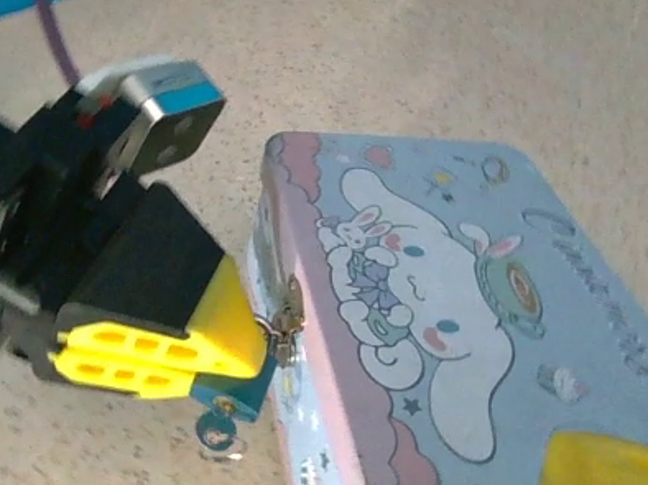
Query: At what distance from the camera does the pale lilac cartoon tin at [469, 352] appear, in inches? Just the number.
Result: 9.0
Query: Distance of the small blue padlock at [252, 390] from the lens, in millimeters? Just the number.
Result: 219
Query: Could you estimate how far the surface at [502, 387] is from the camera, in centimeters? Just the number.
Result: 22.1
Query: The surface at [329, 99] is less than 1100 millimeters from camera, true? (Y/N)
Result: Y
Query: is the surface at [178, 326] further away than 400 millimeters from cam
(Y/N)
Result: N
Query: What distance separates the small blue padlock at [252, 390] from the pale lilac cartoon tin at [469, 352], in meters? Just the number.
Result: 0.075
